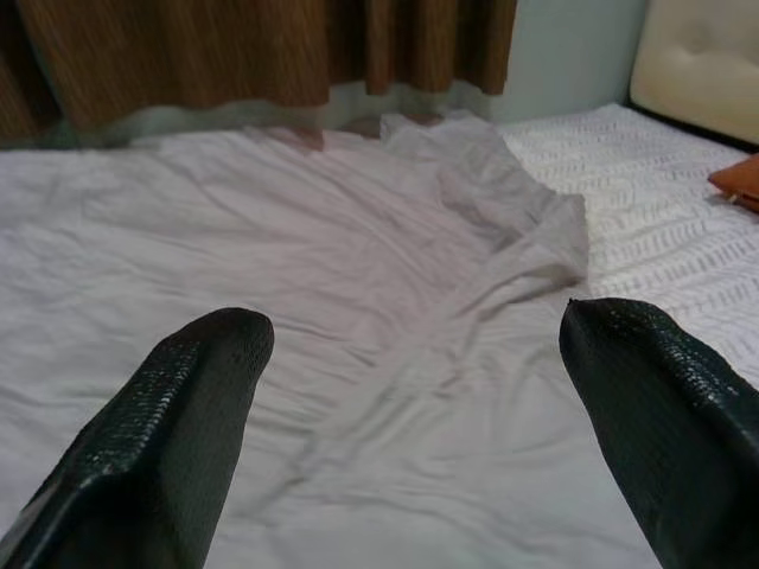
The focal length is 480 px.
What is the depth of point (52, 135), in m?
0.916
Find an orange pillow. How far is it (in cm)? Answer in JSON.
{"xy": [737, 180], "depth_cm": 74.3}
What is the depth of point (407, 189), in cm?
81.7
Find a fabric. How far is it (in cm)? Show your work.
Location: (138, 53)
Opposite edges: (48, 64), (506, 64)
Size in the image = 506 - 48 = 458 px
Physical size ≈ 83.2 cm
Depth = focal length · physical size / size in the image = 480 · 83.2 / 458 = 87.2 cm
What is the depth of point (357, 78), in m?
0.981
